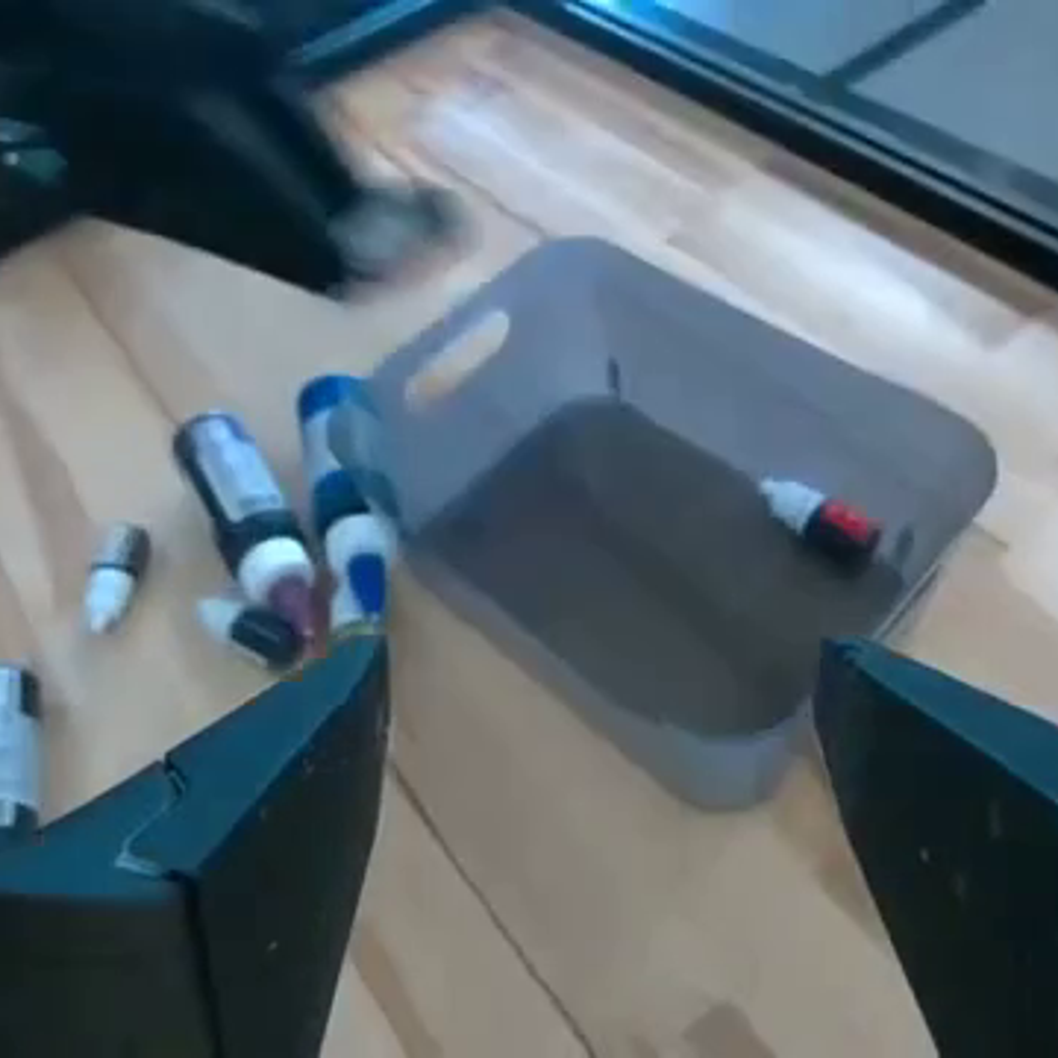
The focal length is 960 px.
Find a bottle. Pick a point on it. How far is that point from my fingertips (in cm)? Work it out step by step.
Where the fingertips would meet: at (626, 691), depth ≈ 10.9 cm
Bottle: at (216, 451), depth ≈ 40.8 cm
Ahead = object depth - fingertip depth = 40.8 - 10.9 = 29.9 cm
Right of the fingertips ≈ -14.6 cm
Down from the fingertips ≈ -5.1 cm
Straight-line distance = √(ahead² + right² + down²) = √(29.9² + (-14.6)² + (-5.1)²) = 33.7 cm
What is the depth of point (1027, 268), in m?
0.45
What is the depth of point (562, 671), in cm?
35.5
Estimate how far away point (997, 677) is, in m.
0.34
